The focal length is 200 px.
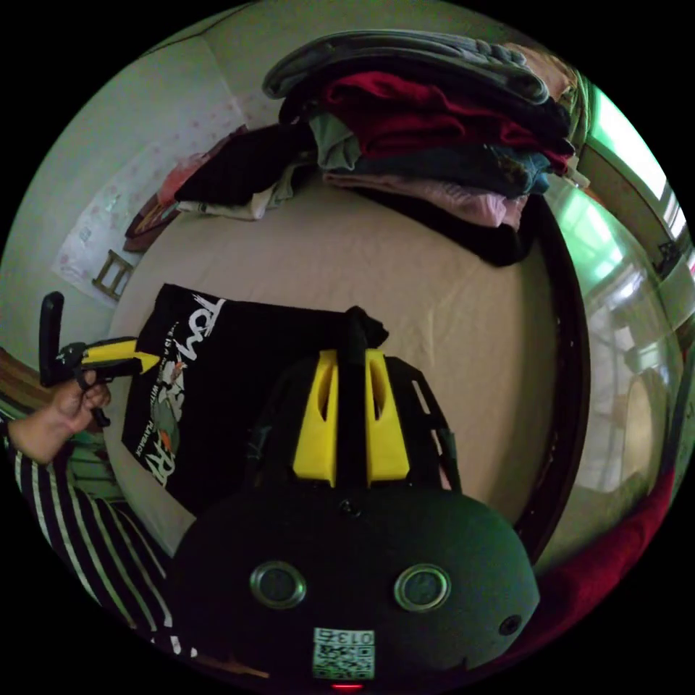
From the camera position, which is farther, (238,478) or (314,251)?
(314,251)

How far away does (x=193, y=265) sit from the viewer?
32.9cm

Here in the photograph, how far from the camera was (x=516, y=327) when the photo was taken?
18.3cm

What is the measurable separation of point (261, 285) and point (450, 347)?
0.25 meters

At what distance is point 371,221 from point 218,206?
15.35 inches

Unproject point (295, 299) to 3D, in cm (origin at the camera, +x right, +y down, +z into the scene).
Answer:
(-6.8, -6.8, 24.2)

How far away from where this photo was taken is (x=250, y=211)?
0.32m

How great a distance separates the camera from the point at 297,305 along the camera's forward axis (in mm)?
238

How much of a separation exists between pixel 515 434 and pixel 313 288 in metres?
0.28

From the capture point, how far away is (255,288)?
263 mm

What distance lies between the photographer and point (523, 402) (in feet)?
0.53

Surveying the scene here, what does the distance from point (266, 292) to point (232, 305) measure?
52 millimetres

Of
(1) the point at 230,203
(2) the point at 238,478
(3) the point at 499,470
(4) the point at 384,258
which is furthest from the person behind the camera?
(1) the point at 230,203

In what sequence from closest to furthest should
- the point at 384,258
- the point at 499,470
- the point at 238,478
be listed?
1. the point at 499,470
2. the point at 238,478
3. the point at 384,258

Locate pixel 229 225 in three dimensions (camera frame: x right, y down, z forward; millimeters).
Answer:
(-260, -278, 344)

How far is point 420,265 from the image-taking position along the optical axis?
0.23m

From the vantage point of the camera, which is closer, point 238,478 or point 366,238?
point 238,478

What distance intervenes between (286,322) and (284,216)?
23.1 centimetres

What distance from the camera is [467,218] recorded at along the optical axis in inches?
7.86

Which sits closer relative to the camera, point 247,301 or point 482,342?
point 482,342

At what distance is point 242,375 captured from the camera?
215 mm

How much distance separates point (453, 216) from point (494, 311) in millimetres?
140

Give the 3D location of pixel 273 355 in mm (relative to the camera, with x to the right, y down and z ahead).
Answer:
(-85, 1, 215)
